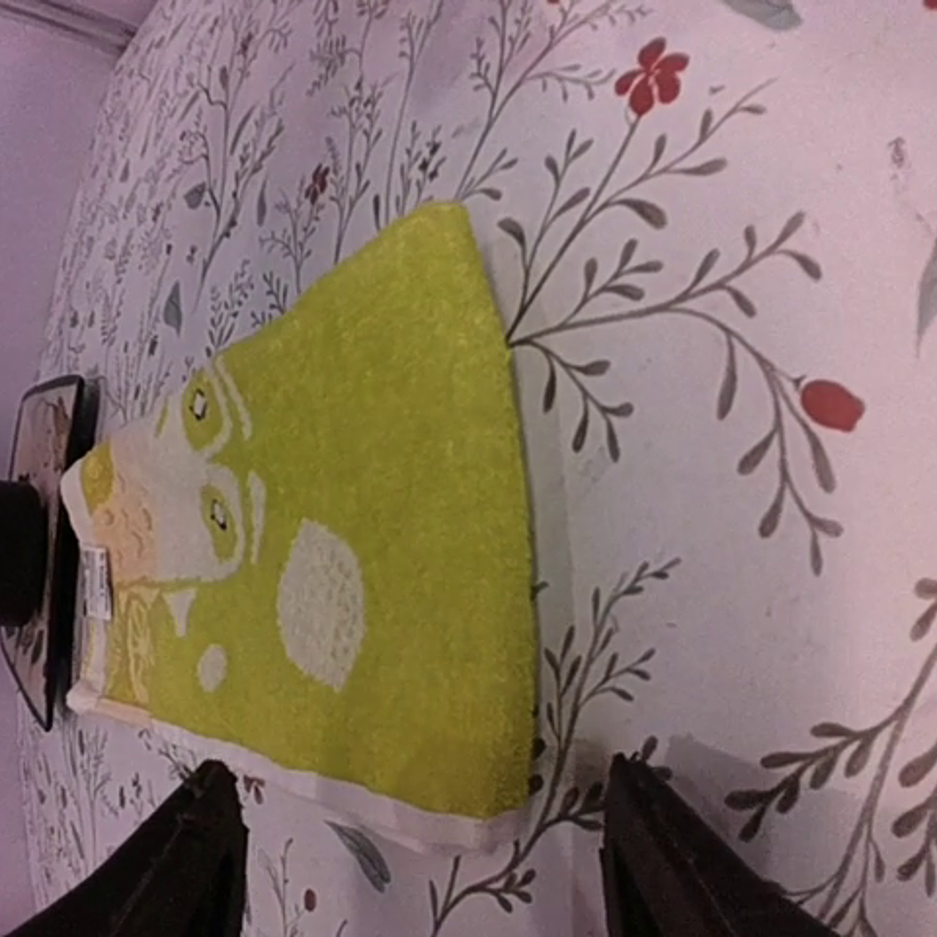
<question>Is the tool center point of the end effector to the left of the towel at (307,522)?</question>
<answer>no</answer>
<question>Would a person carrying the white label over to the towel at (307,522) have to move it toward the right or the left side of the photo?</question>
<answer>right</answer>
<question>In comparison to the towel at (307,522), how is the white label placed relative to the camera: closer or farther?</question>
<answer>farther</answer>
